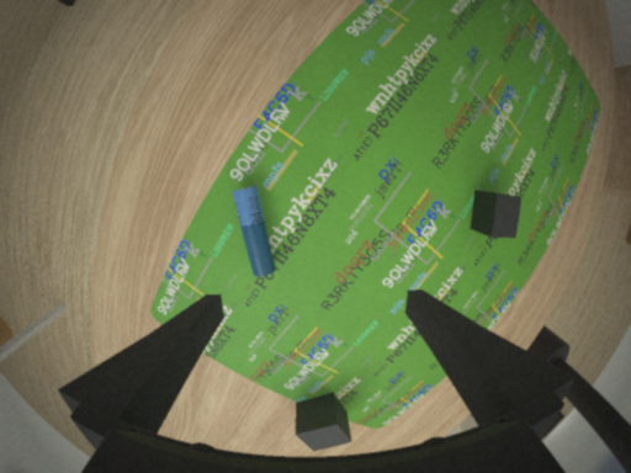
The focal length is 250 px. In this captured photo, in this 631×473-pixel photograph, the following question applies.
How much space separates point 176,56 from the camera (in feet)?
0.500

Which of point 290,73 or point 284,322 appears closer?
point 290,73

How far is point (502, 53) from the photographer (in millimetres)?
154

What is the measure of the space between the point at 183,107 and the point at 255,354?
229 millimetres

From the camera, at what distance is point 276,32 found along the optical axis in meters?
0.153

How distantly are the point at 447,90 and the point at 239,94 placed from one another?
0.556ft

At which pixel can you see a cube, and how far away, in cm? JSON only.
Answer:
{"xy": [322, 423], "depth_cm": 19.9}

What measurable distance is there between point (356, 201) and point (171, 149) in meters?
0.154

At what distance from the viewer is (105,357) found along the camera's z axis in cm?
22.5

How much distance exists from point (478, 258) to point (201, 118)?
0.270 m

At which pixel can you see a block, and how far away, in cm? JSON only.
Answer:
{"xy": [496, 214], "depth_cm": 16.0}

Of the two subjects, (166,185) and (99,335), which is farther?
(99,335)

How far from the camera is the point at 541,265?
0.692ft

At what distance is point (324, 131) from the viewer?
0.175m

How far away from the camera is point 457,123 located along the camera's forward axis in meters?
0.174

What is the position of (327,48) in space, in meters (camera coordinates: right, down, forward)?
(0.009, -0.146, 0.158)

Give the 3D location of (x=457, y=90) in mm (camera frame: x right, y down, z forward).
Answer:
(122, -125, 167)

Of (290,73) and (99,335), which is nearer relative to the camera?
(290,73)

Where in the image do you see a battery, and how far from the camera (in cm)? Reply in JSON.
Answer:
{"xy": [254, 230], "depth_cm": 17.3}

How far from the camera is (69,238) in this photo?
79.1 cm
